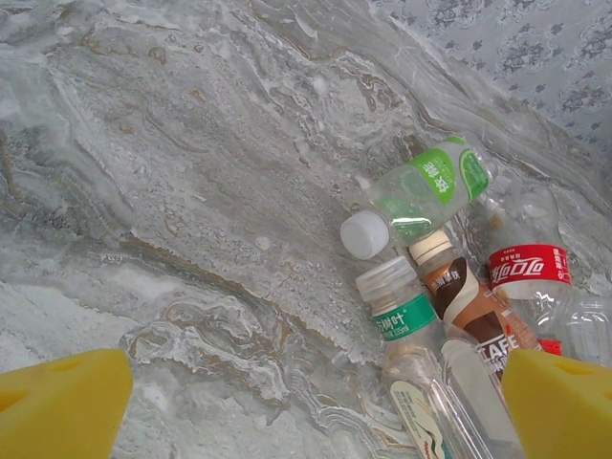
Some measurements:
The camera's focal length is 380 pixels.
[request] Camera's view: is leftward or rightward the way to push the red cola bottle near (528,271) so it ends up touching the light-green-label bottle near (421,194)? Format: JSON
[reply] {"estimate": "leftward"}
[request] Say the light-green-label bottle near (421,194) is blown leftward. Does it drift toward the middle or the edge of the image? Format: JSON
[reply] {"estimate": "the middle"}
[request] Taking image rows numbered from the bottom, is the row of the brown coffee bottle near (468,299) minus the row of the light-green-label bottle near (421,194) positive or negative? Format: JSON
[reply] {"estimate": "negative"}
